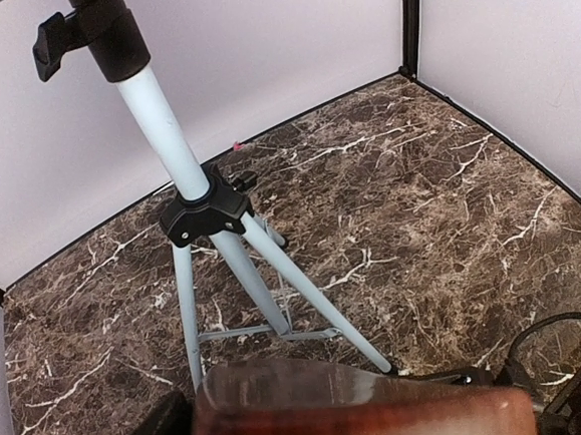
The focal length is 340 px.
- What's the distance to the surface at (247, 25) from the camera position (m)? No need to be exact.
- 0.58 metres.
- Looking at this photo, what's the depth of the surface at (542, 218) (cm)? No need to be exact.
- 48 centimetres.
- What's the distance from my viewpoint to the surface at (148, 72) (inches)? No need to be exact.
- 6 inches.
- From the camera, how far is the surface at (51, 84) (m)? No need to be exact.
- 0.46 metres.
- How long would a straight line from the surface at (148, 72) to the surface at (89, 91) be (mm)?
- 489 millimetres.
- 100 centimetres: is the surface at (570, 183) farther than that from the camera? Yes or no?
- No.
